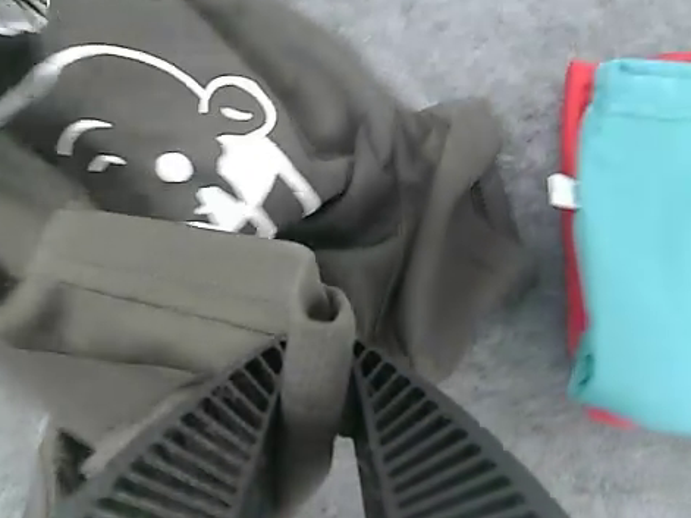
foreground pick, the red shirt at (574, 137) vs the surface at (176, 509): surface at (176, 509)
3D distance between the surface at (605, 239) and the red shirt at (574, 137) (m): 0.053
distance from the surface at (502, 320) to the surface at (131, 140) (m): 0.177
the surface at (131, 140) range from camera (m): 0.231
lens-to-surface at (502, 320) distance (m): 0.303
